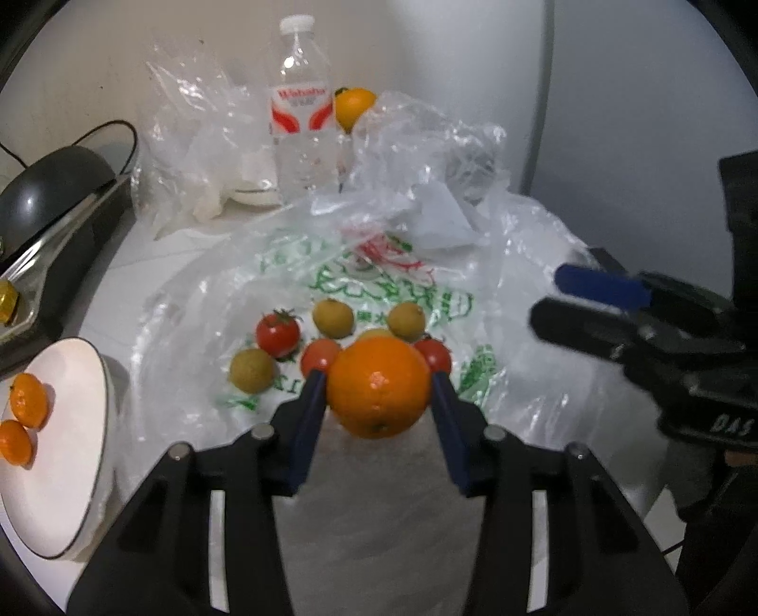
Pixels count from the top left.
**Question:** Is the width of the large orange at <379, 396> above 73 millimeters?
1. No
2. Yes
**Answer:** 1.

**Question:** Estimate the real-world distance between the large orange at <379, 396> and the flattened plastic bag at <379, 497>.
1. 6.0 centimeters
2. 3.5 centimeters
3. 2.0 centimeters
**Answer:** 1.

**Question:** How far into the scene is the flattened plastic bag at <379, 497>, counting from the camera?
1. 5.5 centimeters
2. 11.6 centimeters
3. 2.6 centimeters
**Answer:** 2.

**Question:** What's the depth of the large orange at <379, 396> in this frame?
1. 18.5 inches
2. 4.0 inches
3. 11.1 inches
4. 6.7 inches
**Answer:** 2.

